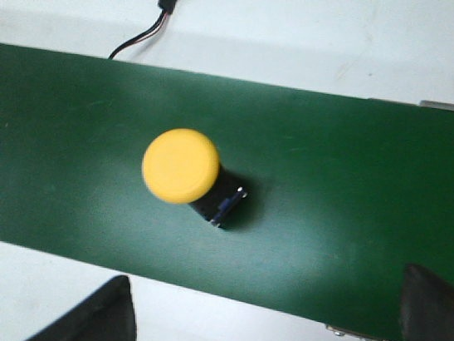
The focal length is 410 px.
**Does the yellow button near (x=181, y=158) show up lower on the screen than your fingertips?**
No.

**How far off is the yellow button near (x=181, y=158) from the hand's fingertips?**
9.4 cm.

